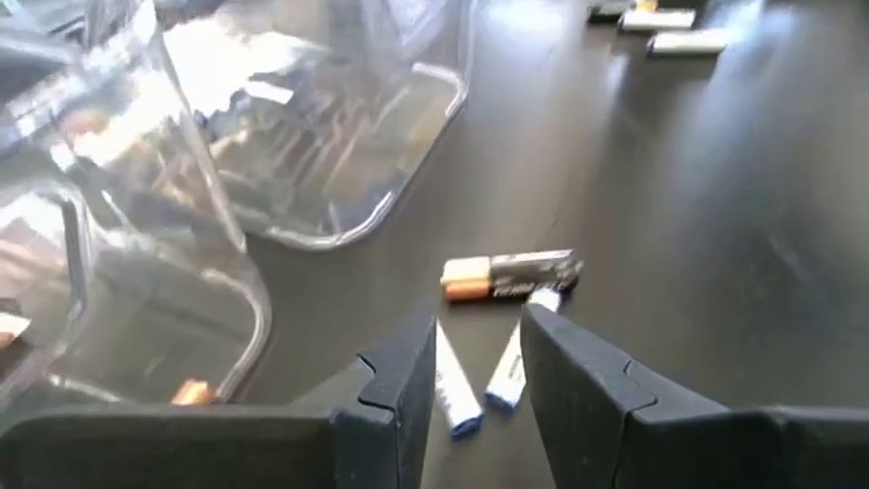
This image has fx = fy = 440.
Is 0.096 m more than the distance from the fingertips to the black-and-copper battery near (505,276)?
yes

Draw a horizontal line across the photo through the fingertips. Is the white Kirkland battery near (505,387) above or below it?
below

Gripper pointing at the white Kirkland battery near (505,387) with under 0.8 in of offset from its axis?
no

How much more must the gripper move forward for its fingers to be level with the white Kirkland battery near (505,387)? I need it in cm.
roughly 1.9 cm

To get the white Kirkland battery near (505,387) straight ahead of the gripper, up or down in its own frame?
down

